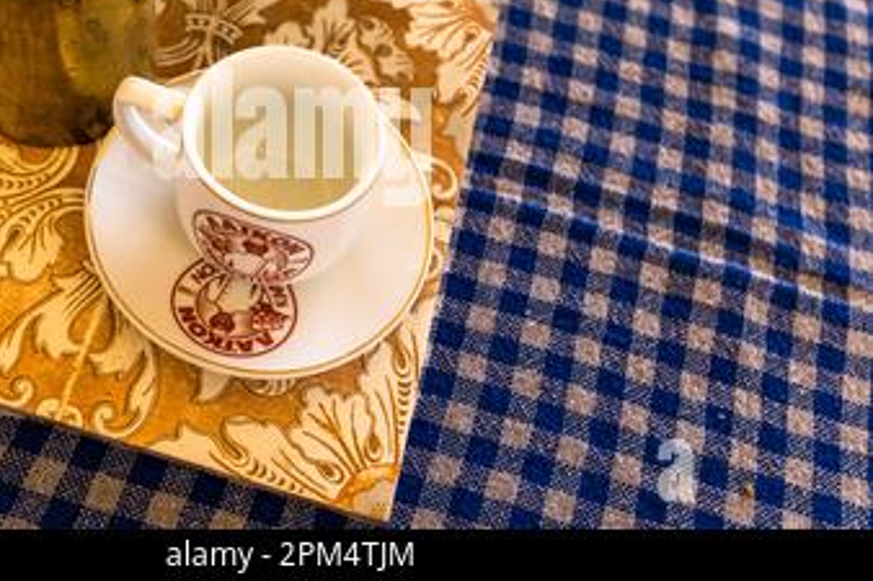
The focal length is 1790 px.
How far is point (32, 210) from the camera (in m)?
0.600
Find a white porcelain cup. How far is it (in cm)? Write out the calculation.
Position in the image: (262, 158)
Edge pixels: (117, 91), (368, 205)
Apparent span = sqrt((368 - 117)^2 + (205 - 91)^2) = 276 px
Real span ≈ 8.8 cm
Distance from the camera = focal length * real span / apparent span = 1790 * 8.8 / 276 = 57.1 cm
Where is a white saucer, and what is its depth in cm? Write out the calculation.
Position in the image: (313, 303)
Edge pixels: (91, 254), (419, 287)
Apparent span = sqrt((419 - 91)^2 + (287 - 254)^2) = 330 px
Real span ≈ 10.8 cm
Distance from the camera = focal length * real span / apparent span = 1790 * 10.8 / 330 = 58.6 cm
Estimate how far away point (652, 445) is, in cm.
60.8
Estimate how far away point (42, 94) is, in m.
0.592
